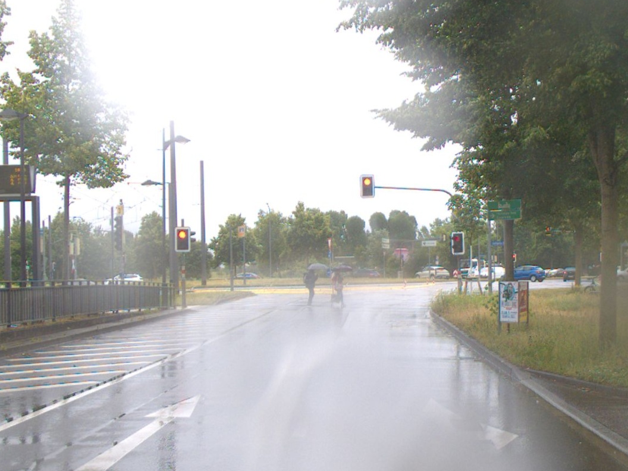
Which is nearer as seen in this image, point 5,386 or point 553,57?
point 5,386

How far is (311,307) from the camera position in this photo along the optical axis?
134ft

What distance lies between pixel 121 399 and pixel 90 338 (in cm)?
1816

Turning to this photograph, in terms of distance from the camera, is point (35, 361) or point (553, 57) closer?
point (553, 57)

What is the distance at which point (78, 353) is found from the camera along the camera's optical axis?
60.5 feet

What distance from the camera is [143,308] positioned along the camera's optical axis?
31623 mm

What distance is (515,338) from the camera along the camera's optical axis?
1863cm

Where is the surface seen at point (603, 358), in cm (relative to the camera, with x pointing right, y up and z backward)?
(436, -176, -1418)

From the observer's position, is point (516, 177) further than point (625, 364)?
Yes

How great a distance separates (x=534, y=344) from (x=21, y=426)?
31.5ft

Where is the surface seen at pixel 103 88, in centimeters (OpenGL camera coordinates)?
(-535, 355, -2515)

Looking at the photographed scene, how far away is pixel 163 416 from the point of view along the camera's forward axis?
1033 centimetres

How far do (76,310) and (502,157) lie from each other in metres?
11.3

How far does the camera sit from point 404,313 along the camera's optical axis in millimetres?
64491

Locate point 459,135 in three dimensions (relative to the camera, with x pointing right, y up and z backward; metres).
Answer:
(3.52, 2.29, -23.01)

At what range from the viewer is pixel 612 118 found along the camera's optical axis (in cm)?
1504

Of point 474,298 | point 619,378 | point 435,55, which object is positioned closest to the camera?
point 619,378

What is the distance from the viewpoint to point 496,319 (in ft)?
76.2

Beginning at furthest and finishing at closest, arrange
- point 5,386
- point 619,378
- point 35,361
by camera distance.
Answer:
point 35,361, point 5,386, point 619,378

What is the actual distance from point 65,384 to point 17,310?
25.1ft

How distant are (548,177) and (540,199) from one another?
3.03 metres

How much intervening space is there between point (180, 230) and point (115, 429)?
27.0ft

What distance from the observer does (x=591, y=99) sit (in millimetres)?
14546
